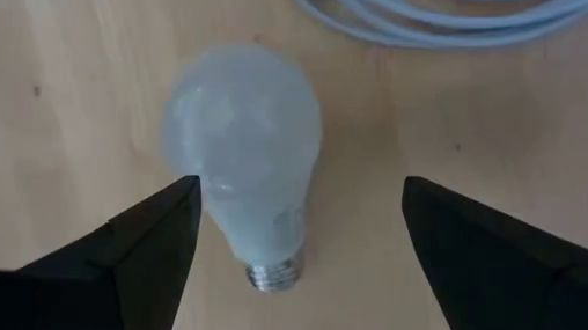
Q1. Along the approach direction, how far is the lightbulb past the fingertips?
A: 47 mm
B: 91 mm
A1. A: 47 mm

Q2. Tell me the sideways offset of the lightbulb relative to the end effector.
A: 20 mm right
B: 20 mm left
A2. B: 20 mm left

